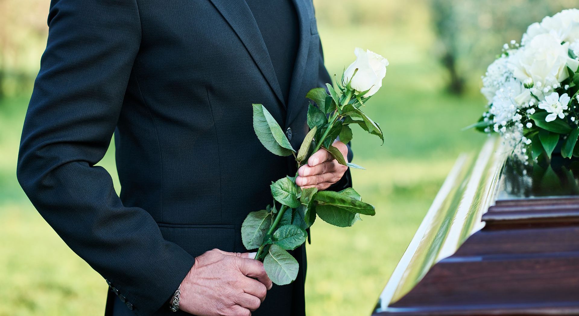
1. What's the range from the camera to the green leaf at pixel (x=343, y=202)?
A: 1909 millimeters
B: 1074 millimeters
B
2. I want to know how far the green stem at pixel (x=317, y=148) is from the camera.
A: 1149 millimeters
B: 1793 millimeters
A
3. Compared to point (x=72, y=85), how much farther from the lens is point (x=267, y=3)?
A: 426 millimeters
B: 197 millimeters
B
4. Estimate the true distance between the green stem at pixel (x=317, y=148) and the green leaf at pixel (x=343, y=202).
A: 106 millimeters
B: 155 millimeters
A
5. Point (x=72, y=85) to point (x=235, y=74), how far?
A: 107 millimeters
B: 224 millimeters
B
6. I want to know how far point (x=89, y=186) is from point (x=267, y=3).
A: 397 millimeters
B: 221 millimeters
A
7. Give me the range from the camera to point (x=235, y=74).
A: 1889 millimeters
B: 1177 millimeters
C: 733 millimeters
D: 3034 millimeters
B
